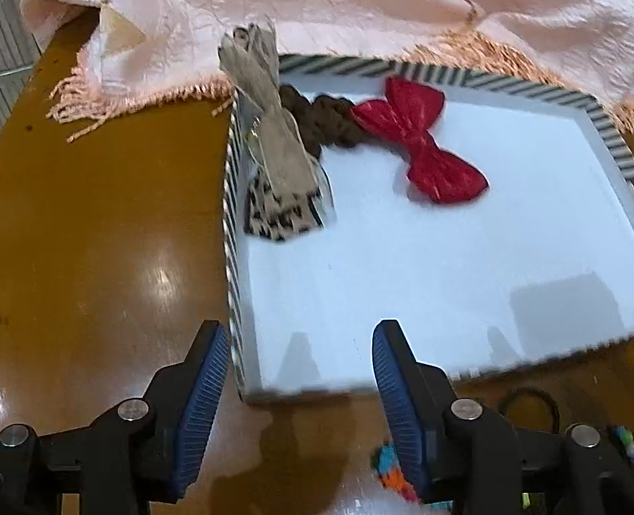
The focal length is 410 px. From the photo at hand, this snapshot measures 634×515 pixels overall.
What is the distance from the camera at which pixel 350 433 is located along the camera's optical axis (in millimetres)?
193

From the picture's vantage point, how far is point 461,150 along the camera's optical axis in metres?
0.29

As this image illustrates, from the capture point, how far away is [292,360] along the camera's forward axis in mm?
205

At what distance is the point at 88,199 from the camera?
23.9 centimetres

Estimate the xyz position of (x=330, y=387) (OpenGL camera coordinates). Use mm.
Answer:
(7, -65, -201)

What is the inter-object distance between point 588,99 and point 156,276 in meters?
0.40

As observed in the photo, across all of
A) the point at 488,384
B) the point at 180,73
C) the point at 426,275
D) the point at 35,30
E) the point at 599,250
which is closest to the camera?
the point at 488,384

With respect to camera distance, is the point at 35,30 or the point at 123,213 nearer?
the point at 123,213

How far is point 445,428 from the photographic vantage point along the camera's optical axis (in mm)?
77

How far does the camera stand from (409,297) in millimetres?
229

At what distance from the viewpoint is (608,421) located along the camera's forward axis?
0.668 feet

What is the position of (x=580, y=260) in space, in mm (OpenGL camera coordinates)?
(193, -6, -258)

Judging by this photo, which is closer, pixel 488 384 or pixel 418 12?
pixel 488 384

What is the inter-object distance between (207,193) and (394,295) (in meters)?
0.13

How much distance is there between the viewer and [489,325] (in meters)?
0.23

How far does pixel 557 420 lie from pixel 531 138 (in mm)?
231

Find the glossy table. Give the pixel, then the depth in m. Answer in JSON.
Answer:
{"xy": [86, 245], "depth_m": 0.224}

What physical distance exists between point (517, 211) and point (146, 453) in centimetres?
27.6
